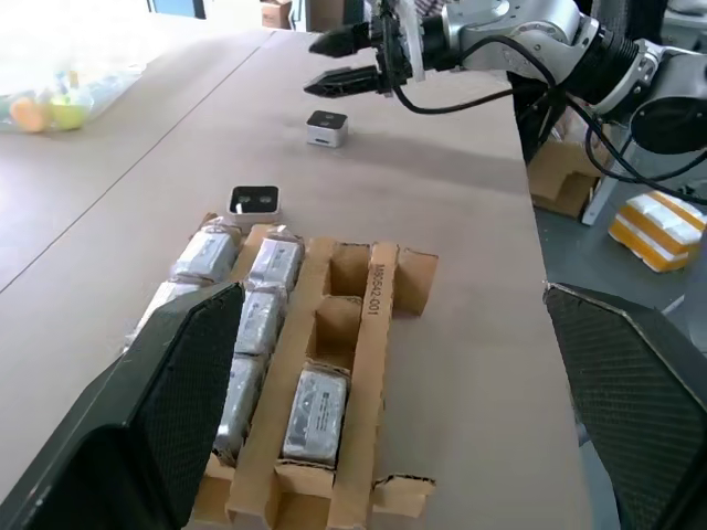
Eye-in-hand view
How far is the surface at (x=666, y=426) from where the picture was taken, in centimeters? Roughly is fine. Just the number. 6
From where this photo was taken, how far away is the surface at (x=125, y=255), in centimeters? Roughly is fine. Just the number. 31
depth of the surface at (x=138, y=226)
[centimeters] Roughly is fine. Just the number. 33
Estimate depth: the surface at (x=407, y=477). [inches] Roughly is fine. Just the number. 7
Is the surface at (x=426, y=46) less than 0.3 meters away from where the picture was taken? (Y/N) N
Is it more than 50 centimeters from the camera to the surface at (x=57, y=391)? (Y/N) N
